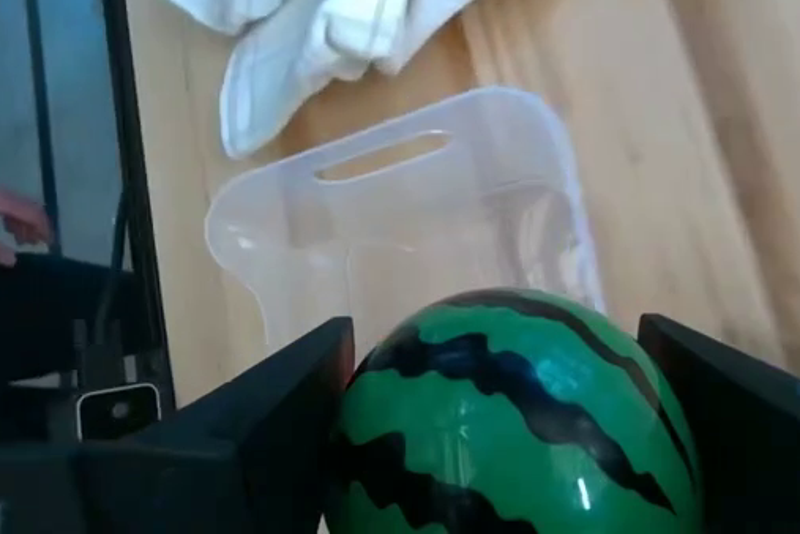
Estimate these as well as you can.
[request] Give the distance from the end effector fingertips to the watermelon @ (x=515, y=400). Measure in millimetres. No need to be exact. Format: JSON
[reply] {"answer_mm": 43}
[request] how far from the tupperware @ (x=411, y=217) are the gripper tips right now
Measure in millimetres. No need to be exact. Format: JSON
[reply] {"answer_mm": 151}
